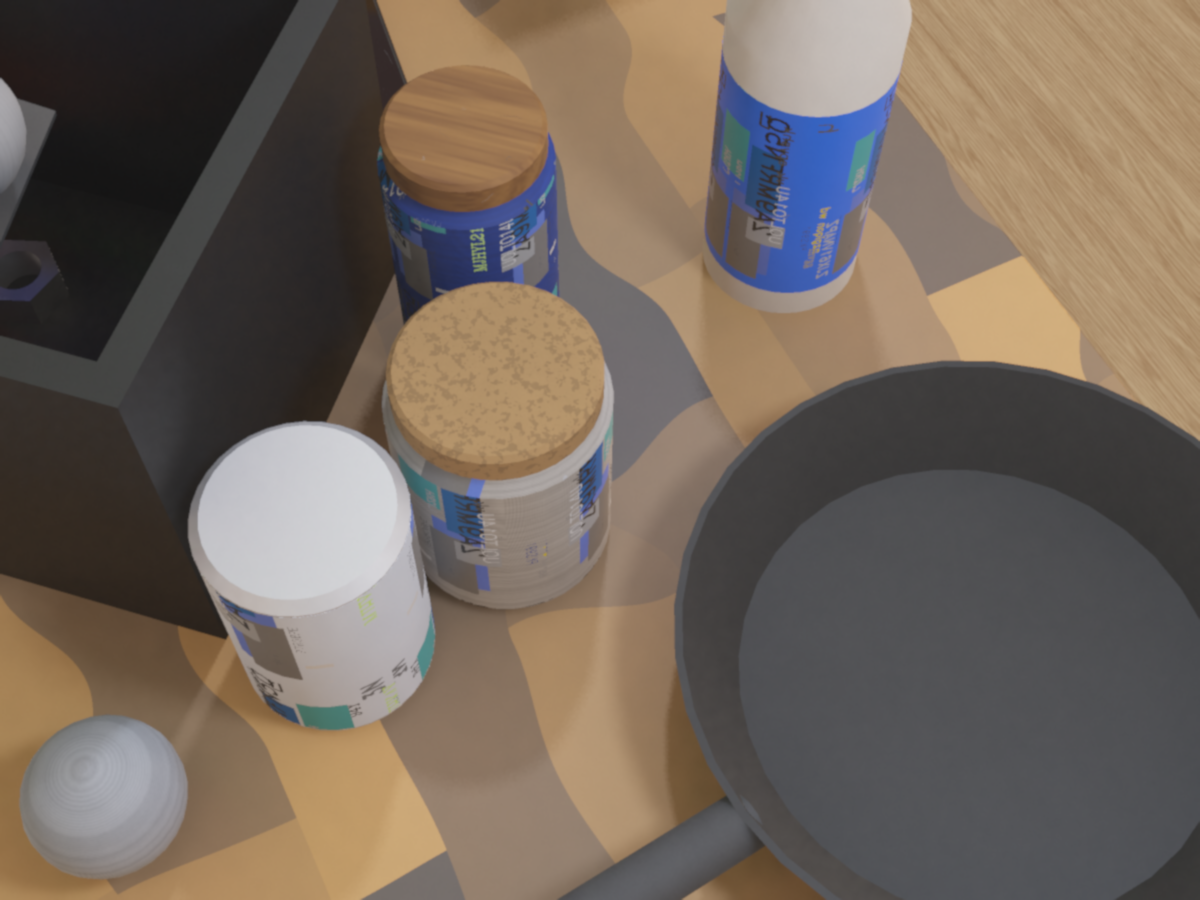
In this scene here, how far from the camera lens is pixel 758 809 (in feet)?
1.85

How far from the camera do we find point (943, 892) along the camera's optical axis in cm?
57.9

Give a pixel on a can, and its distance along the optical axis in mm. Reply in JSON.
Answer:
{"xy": [316, 572], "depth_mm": 524}

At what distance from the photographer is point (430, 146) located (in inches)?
22.99

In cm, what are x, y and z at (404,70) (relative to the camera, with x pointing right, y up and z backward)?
(-9.5, 18.5, -78.6)

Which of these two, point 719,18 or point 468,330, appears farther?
point 719,18

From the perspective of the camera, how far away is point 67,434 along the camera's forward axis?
512 millimetres

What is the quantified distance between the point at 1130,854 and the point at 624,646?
20.1cm

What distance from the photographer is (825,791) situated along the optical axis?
0.60m

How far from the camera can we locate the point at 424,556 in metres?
0.62

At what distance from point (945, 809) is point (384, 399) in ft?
0.83

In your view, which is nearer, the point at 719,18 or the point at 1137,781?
the point at 1137,781

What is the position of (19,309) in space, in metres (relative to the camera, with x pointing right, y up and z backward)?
(-0.250, 0.061, -0.695)

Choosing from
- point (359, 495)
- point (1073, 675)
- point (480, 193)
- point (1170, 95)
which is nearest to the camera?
point (359, 495)

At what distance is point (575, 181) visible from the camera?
2.465 ft

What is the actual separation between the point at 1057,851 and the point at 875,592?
0.389ft

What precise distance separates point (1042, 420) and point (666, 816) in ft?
0.72

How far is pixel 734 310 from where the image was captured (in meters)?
0.71
